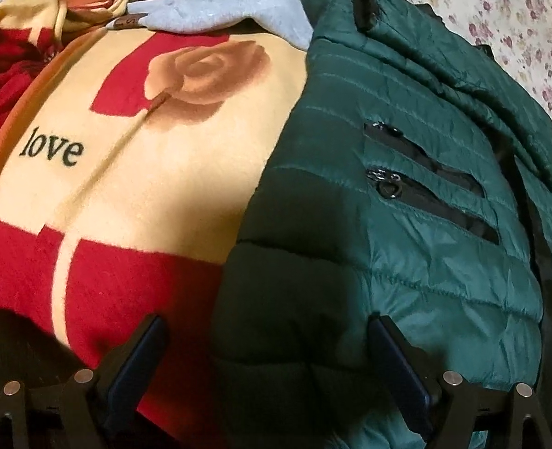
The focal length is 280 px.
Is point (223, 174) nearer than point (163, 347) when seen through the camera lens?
No

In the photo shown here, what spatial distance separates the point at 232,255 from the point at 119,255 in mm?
56

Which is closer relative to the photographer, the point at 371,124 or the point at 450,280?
the point at 450,280

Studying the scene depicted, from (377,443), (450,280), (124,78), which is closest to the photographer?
(377,443)

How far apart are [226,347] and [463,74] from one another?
0.334 metres

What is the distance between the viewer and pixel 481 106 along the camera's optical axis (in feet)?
0.803

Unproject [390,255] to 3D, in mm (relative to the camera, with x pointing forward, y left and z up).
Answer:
(120, -52, -13)

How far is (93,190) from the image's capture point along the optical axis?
130 mm

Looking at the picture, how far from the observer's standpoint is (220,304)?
4.01 inches

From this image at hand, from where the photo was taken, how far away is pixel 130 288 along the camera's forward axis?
0.372 ft

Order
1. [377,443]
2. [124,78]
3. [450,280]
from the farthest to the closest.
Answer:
1. [124,78]
2. [450,280]
3. [377,443]

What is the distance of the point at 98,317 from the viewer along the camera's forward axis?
4.20 inches

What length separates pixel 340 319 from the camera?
102mm

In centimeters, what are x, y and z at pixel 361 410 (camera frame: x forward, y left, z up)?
(8.9, -3.4, -7.0)

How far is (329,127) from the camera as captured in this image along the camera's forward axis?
0.497 feet

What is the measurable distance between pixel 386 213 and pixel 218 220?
0.266 feet

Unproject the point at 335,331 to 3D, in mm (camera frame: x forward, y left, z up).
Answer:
(100, -23, -40)

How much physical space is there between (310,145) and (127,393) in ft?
0.437

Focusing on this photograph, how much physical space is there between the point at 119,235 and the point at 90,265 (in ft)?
0.068

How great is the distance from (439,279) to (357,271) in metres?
0.047

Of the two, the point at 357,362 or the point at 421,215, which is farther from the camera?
the point at 421,215

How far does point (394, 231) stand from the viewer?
0.416ft

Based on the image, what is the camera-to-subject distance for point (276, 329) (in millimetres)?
97
